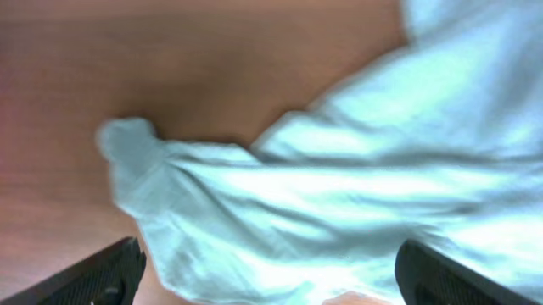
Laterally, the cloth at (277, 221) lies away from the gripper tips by 9 millimetres to the right.
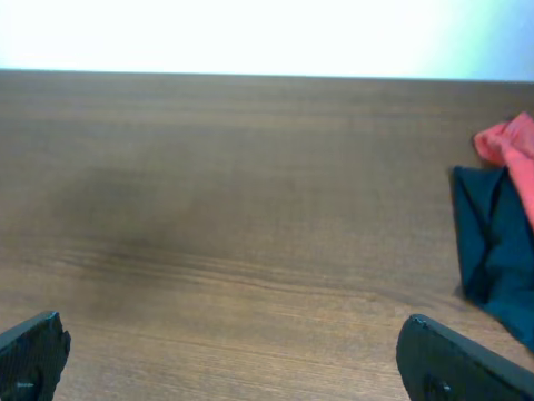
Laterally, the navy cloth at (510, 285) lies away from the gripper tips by 283 millimetres to the right.
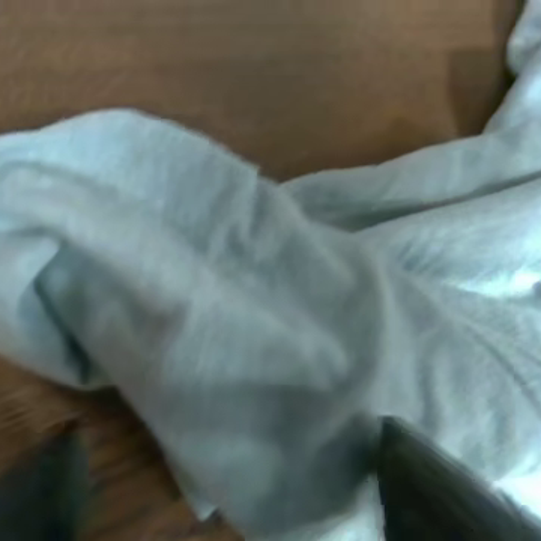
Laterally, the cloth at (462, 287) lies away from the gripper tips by 74 millimetres to the right.
